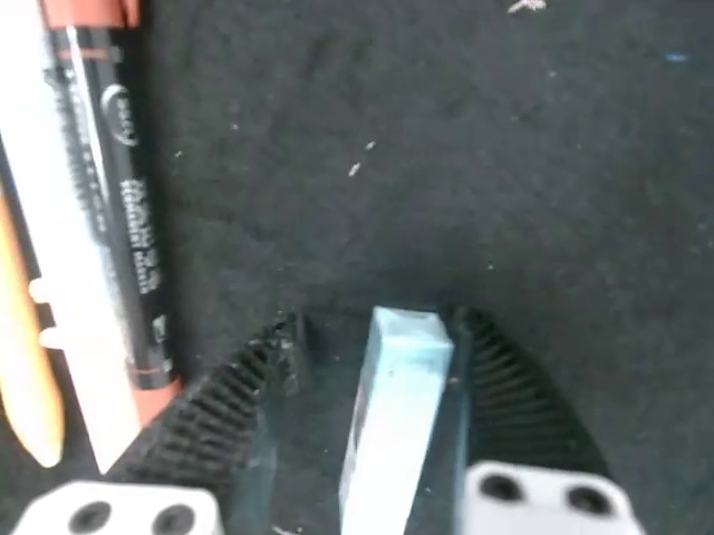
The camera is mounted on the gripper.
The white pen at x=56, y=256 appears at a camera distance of 11.0 centimeters.
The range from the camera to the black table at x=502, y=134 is 11.1 centimeters.
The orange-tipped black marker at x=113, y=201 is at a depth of 10.7 centimeters.
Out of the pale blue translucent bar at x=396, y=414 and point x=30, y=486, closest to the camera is the pale blue translucent bar at x=396, y=414.
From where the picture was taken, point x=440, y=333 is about 11.4 centimeters away.
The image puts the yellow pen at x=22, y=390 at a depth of 12.0 centimeters.
